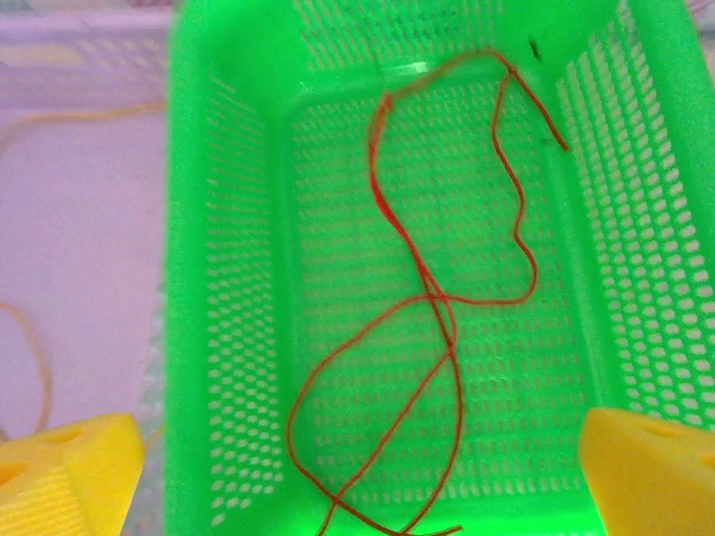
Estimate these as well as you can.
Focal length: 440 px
Can you tell how far the green basket @ (223, 279) is from the camera? Round it.
Looks like 23 cm.

If I'm looking through this camera, how far away is the spot at (621, 275)? Round it.
25 cm, roughly.

Report the depth difference of the spot at (134, 319) with respect to the spot at (184, 162). Round it.
Around 8 cm, I think.

